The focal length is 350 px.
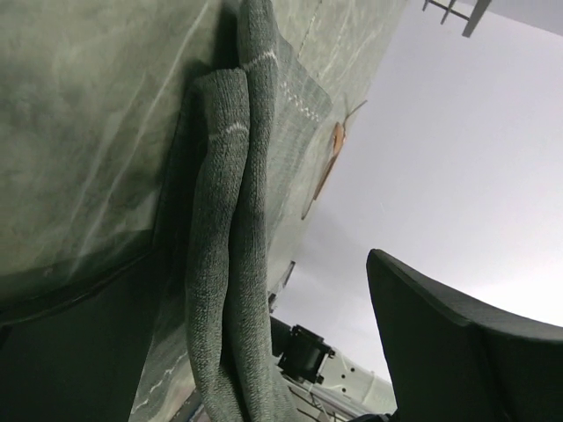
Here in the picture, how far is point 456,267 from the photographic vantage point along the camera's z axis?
0.826 metres

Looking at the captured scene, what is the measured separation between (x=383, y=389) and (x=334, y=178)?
48.6cm

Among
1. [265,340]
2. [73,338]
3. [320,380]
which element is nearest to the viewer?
[73,338]

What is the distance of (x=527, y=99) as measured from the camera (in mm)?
738

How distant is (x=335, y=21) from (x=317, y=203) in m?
0.531

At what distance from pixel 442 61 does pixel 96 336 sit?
0.880 m

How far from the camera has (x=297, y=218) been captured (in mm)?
599

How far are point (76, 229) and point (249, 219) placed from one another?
0.185 feet

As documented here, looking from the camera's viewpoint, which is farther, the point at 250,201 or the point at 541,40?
the point at 541,40

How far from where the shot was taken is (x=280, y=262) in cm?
63.4

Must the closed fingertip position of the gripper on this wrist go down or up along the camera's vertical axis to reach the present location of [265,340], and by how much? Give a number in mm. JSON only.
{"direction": "down", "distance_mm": 37}

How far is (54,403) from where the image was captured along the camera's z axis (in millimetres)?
77

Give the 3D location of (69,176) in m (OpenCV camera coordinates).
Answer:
(-0.057, -0.010, 0.093)

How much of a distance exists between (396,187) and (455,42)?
1.129ft

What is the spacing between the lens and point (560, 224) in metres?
0.756

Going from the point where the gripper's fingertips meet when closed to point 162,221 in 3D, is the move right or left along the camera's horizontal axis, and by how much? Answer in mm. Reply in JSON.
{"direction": "left", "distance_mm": 46}

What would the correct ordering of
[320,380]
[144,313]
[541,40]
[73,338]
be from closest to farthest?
[73,338] < [144,313] < [320,380] < [541,40]

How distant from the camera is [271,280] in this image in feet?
2.121

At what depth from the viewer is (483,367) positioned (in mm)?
63

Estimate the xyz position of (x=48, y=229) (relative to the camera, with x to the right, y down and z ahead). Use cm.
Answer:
(-6.4, 0.4, 9.4)

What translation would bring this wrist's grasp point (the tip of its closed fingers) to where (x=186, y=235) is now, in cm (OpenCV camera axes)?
(-4.2, -0.6, 2.8)

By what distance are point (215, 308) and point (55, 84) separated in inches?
3.55

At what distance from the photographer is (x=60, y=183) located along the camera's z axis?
0.091 meters

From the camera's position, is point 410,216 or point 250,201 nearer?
point 250,201

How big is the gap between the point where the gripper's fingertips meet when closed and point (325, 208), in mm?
748

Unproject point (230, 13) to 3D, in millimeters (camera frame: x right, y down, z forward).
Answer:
(-19, -77, 131)

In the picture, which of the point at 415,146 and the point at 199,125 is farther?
the point at 415,146
